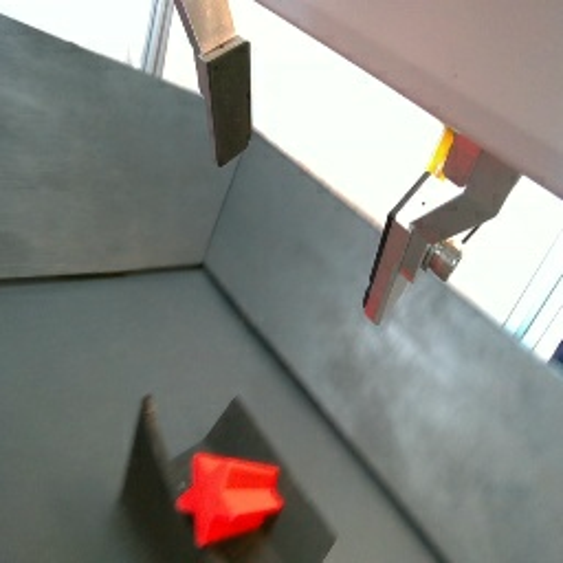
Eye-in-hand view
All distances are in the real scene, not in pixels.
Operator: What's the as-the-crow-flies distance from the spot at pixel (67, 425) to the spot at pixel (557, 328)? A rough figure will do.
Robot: Roughly 547 mm
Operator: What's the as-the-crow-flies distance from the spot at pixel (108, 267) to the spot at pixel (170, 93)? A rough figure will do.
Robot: Roughly 216 mm
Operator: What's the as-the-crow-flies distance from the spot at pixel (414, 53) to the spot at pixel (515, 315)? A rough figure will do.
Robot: Roughly 481 mm
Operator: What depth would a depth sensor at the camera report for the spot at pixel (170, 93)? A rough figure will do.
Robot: Roughly 495 mm
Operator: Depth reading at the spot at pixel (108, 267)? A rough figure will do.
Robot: Roughly 407 mm
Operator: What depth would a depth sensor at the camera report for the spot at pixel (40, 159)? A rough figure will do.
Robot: Roughly 362 mm
